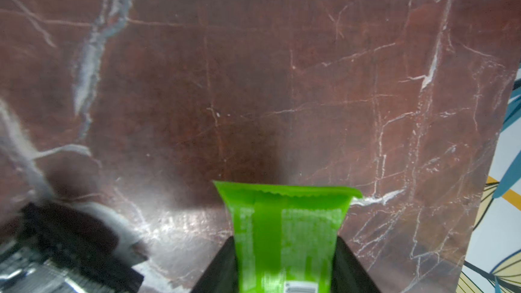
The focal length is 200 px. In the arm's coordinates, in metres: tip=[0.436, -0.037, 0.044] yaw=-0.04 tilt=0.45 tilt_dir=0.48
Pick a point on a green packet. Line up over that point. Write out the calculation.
Green packet: at (287, 220)
Where the gripper would land: (285, 246)
Gap right in the picture ≈ -0.005 m
Gap up in the picture ≈ 0.024 m
Picture right, in the arm's axes = (cos(yaw), sin(yaw)) = (cos(-0.04), sin(-0.04)) = (0.999, -0.040)
Picture up, in the arm's axes = (-sin(yaw), cos(yaw)) = (0.040, 0.999)
Move = gap right × picture right + gap up × picture up = -0.005 × (0.999, -0.040) + 0.024 × (0.040, 0.999) = (-0.004, 0.024) m
New position = tip + move = (0.436, -0.037) + (-0.004, 0.024) = (0.432, -0.013) m
Length of the move = √((-0.004)² + 0.024²) = 0.024 m
Already lined up (within 0.02 m)? 0.024 ≥ 0.02, so no
